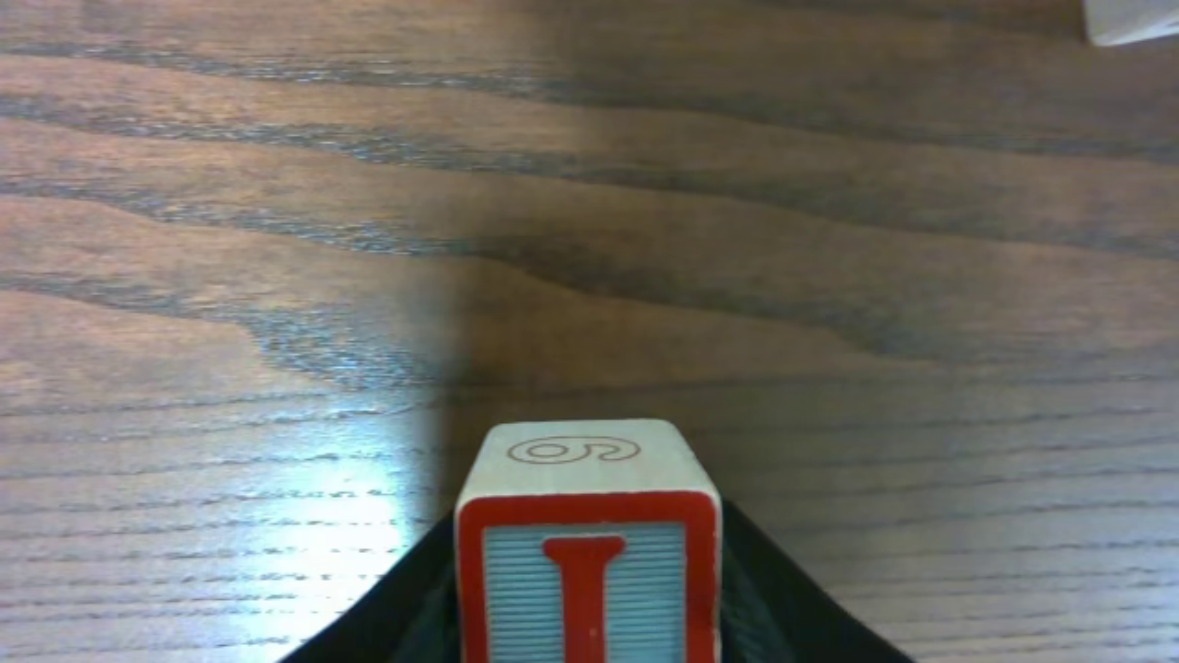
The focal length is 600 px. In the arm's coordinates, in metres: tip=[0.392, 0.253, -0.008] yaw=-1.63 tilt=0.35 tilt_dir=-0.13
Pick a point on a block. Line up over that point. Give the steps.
Block: at (586, 512)
Spot straight below the gripper: (582, 547)
Error right in the picture ≈ 0.000 m
Error up in the picture ≈ 0.017 m
Picture right, in the arm's axes = (cos(yaw), sin(yaw)) = (cos(-1.63), sin(-1.63)) = (-0.059, -0.998)
Picture up, in the arm's axes = (-sin(yaw), cos(yaw)) = (0.998, -0.059)
Move = error right · picture right + error up · picture up = 0.000 · (-0.059, -0.998) + 0.017 · (0.998, -0.059) = (0.017, -0.001) m
New position = tip + move = (0.392, 0.253) + (0.017, -0.001) = (0.409, 0.252) m
Distance to move = √(0.017² + (-0.001)²) = 0.017 m
Already lined up (within 0.02 m)? 0.017 < 0.02, so yes
